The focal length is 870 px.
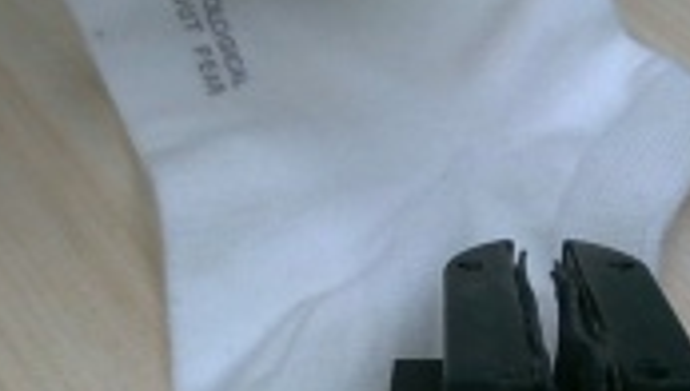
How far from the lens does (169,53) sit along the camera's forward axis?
0.418ft

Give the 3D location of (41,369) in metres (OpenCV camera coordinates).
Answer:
(-0.041, 0.024, 0.123)

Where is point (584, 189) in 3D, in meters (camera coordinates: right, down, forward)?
(0.031, -0.001, 0.109)

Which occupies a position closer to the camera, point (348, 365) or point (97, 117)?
point (348, 365)

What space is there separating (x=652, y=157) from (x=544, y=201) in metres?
0.016

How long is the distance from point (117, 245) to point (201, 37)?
0.032 m

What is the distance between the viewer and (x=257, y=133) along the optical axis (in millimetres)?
121

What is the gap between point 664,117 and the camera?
114 millimetres

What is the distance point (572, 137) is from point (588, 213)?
0.015m

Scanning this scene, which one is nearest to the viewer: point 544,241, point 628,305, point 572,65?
point 628,305

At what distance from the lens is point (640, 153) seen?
111 millimetres

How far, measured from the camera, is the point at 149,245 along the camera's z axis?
0.121m

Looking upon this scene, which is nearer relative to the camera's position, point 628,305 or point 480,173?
point 628,305

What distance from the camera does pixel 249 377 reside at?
3.79 inches

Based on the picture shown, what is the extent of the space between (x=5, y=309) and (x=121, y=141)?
2.9 cm

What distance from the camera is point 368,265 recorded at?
0.343 feet

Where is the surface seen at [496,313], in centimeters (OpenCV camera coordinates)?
(1.5, 1.2, 8.4)

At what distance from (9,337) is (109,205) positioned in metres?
0.023

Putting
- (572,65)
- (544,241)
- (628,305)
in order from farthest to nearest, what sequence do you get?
(572,65)
(544,241)
(628,305)

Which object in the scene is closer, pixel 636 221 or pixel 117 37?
pixel 636 221

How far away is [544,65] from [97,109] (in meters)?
0.070

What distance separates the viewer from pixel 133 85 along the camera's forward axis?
12.5 cm

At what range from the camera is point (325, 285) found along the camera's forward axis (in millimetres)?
104
